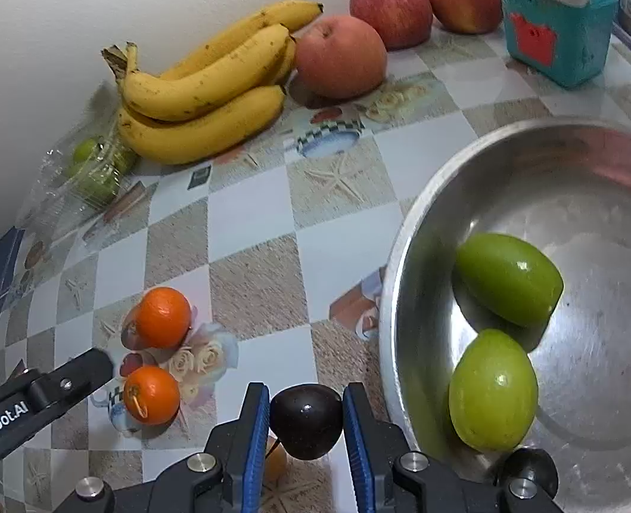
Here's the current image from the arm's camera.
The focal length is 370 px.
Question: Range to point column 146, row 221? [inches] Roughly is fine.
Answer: 12

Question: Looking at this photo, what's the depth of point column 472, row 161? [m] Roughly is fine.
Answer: 0.18

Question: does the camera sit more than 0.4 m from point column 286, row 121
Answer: nope

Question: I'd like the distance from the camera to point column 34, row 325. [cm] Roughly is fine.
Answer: 31

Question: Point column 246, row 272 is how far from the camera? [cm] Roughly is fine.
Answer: 23

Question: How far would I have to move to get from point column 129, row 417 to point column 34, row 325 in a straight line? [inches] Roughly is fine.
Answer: 8

